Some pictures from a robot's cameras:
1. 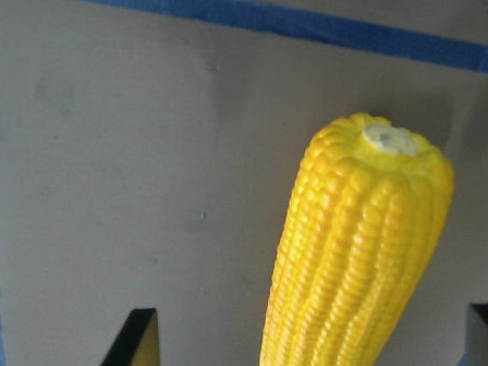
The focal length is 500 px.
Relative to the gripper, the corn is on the right.
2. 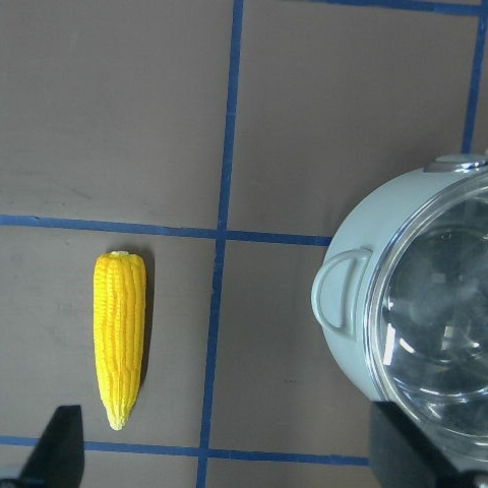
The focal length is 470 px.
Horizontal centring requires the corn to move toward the right.
